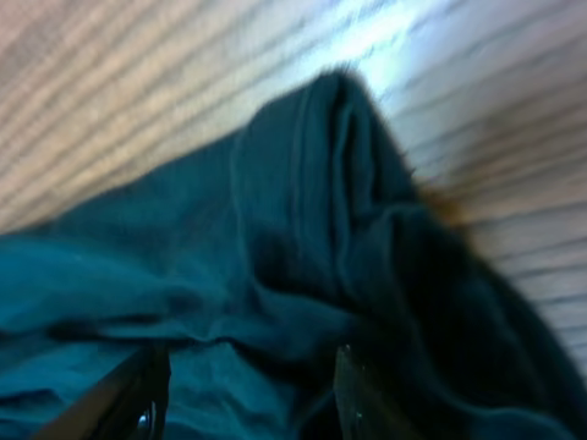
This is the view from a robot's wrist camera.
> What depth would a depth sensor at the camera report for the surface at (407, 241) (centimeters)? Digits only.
12.0
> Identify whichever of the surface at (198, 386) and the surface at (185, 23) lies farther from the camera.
surface at (198, 386)
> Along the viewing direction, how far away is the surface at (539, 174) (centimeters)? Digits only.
11.1
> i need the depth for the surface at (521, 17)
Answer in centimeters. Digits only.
10.2
